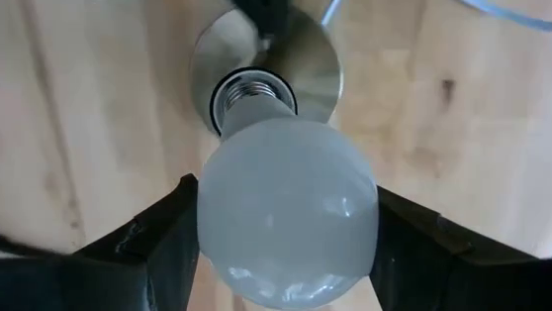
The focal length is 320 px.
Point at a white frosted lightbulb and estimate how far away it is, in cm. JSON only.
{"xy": [289, 209], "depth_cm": 8.3}
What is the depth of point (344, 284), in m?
0.085
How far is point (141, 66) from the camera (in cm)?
22.4
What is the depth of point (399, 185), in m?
0.238
